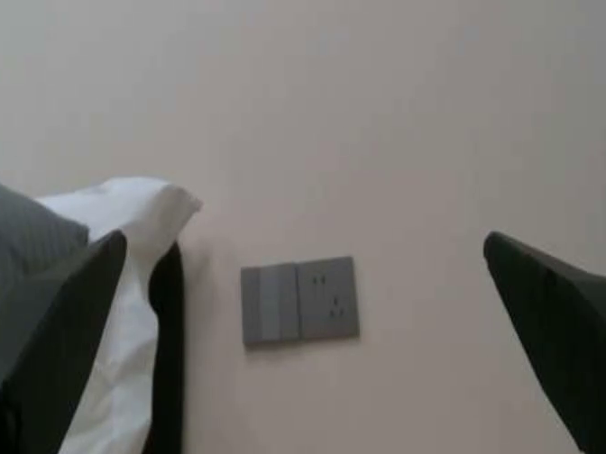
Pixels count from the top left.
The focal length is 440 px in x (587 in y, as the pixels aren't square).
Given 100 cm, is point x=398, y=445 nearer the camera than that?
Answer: yes
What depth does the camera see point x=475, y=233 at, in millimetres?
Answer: 681 mm
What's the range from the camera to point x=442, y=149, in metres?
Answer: 0.711 m
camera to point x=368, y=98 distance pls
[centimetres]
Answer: 73.8 cm
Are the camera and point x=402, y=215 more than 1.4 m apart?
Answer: no
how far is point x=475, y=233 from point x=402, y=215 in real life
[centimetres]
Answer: 10.7 cm
